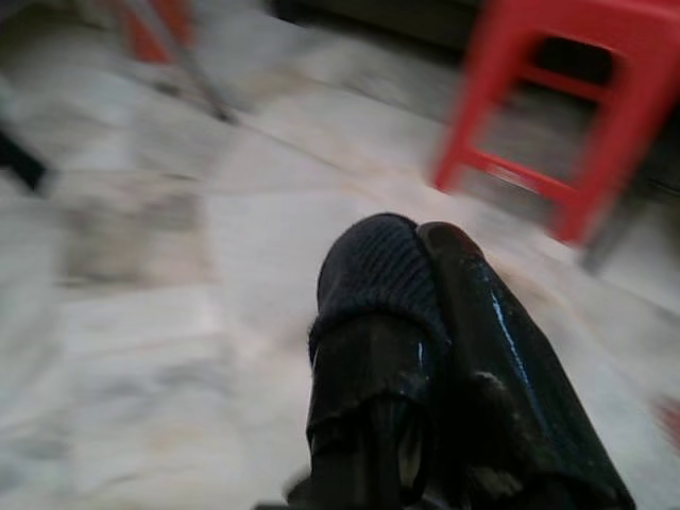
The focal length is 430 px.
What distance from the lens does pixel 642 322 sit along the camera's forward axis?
0.782 meters

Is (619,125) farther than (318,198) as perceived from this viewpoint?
No

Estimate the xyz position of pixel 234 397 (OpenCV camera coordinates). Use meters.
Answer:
(-0.183, 0.253, 0.741)

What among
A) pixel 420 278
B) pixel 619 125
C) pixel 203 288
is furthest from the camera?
pixel 203 288

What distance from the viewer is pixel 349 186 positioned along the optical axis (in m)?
0.951

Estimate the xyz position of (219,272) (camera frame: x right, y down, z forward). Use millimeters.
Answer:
(-240, 41, 853)

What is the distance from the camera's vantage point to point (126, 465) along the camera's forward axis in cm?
71.8

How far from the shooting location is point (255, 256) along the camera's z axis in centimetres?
86.8

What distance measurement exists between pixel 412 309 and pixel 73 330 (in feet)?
3.030

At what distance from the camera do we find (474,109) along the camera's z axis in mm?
768

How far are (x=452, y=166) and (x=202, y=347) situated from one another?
1.967ft

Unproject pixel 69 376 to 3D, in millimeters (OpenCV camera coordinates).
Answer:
(-496, 229, 781)

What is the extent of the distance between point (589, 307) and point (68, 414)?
3.171 ft

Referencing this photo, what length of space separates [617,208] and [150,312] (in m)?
0.953

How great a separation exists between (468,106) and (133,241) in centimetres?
71.9

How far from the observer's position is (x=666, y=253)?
84.1 cm

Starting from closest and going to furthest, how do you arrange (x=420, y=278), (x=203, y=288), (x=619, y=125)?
(x=420, y=278) < (x=619, y=125) < (x=203, y=288)

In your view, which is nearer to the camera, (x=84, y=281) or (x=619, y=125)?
(x=619, y=125)

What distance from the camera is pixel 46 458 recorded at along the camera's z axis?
736mm

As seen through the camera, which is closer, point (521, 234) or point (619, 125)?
point (619, 125)

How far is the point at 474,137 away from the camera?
80.4 cm

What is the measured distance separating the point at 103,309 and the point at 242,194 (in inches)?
14.26

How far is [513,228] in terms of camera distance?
0.882 meters
